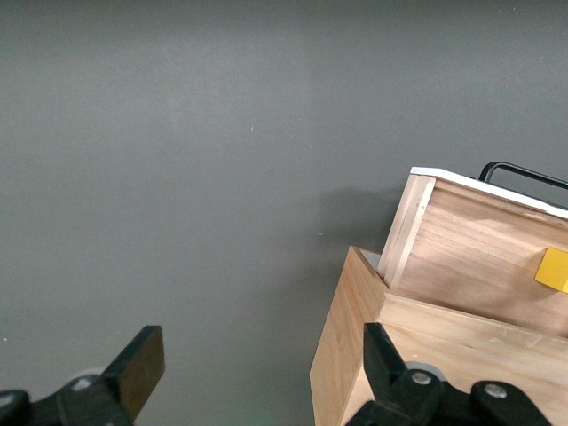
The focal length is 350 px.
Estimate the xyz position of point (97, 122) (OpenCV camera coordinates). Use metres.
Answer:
(-0.301, -0.151, 0.542)

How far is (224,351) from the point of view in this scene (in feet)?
2.06

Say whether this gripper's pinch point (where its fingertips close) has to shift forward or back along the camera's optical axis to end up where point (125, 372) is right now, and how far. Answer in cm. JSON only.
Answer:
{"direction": "back", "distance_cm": 4.8}

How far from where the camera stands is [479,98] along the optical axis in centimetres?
54.3

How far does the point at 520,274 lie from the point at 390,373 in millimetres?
460

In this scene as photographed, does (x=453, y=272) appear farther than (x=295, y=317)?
No

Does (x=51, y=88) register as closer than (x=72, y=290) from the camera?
Yes

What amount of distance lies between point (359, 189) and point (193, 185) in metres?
0.28

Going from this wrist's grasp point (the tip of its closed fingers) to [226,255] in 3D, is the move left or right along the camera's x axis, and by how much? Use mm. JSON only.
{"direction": "left", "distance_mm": 92}

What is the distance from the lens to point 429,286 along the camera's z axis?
18.66 inches

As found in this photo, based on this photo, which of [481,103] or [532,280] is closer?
[532,280]

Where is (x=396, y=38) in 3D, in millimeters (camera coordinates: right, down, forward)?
(168, -273, 523)

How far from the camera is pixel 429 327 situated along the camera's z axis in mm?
386

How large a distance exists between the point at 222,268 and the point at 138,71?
0.34 metres

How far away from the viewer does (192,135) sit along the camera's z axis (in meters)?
0.55

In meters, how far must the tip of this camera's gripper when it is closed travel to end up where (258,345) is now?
0.49

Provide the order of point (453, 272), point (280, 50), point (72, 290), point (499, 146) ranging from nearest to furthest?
point (453, 272) < point (280, 50) < point (499, 146) < point (72, 290)

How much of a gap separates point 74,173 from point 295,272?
40.1 cm

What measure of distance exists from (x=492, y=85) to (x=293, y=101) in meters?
0.32

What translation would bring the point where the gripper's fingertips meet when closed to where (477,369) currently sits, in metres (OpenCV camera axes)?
(0.233, 0.117, 0.235)

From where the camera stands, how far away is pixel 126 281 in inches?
23.54

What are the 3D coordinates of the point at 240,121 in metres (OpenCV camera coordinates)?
(-0.073, -0.152, 0.545)

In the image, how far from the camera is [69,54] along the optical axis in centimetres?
52.2

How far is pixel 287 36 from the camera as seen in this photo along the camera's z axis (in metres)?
0.52

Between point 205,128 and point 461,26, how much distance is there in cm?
42.4

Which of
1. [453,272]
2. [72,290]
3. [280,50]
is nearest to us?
[453,272]

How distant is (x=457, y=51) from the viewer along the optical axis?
52.8cm
